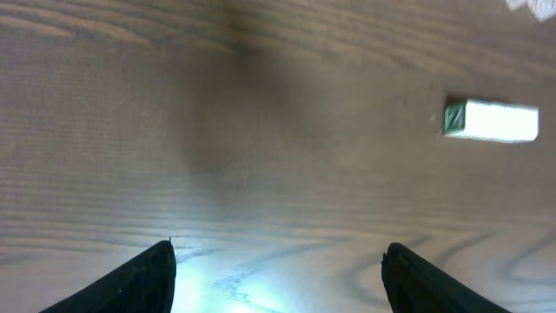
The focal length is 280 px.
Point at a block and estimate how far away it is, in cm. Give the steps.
Pixel: (491, 121)
Opposite edges: (444, 116), (538, 125)
Size in pixels = √((538 - 444)² + (125 - 116)²) = 94 px
True size ≈ 9.7 cm
Distance = focal length · true size / size in pixels = 280 · 9.7 / 94 = 28.9 cm
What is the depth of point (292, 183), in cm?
26.7
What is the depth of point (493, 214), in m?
0.314
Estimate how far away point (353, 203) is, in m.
0.279
